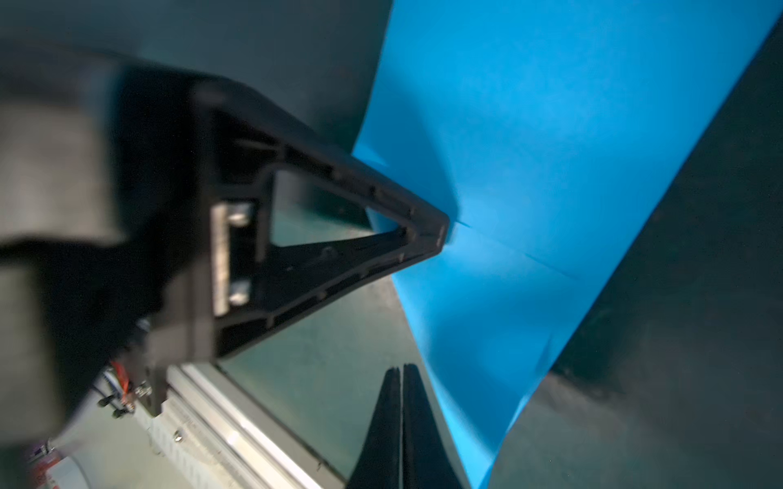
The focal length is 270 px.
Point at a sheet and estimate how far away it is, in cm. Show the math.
Location: (551, 148)
Opposite edges: (374, 86), (630, 245)
Size in pixels = sqrt((630 - 374)^2 + (245 - 86)^2) = 301 px
Actual size: about 10.1 cm
Distance = focal length * actual size / size in pixels = 270 * 10.1 / 301 = 9.1 cm
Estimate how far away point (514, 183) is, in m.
0.093
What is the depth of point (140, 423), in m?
0.292
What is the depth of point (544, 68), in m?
0.084
